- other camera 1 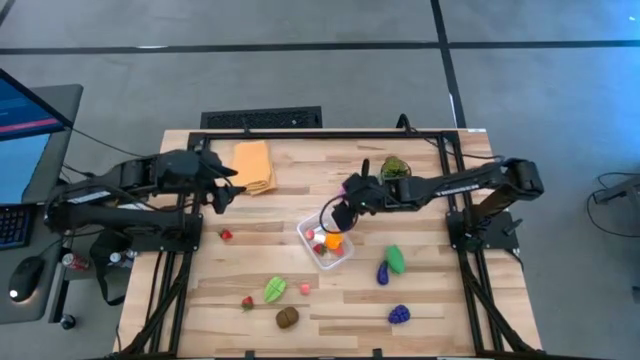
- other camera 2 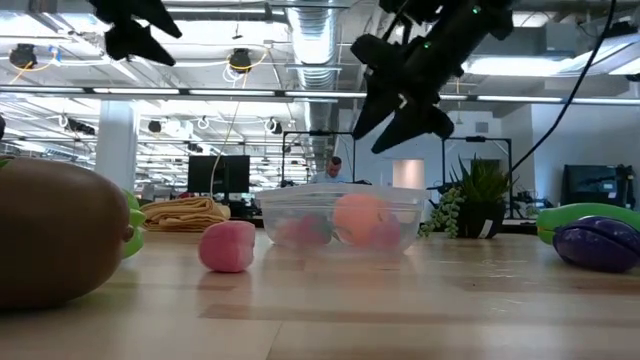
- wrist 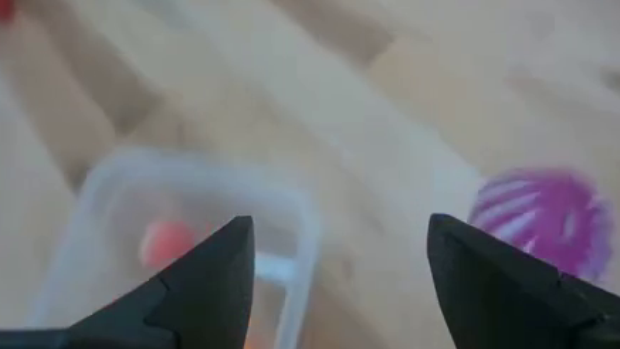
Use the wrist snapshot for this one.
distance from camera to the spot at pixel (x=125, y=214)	0.249 meters
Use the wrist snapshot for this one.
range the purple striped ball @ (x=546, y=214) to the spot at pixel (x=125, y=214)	0.203 meters
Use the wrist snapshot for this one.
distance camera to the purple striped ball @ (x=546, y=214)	0.176 meters
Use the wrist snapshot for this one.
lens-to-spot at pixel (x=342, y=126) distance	0.259 meters
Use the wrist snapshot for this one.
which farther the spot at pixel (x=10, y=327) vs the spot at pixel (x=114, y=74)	the spot at pixel (x=114, y=74)
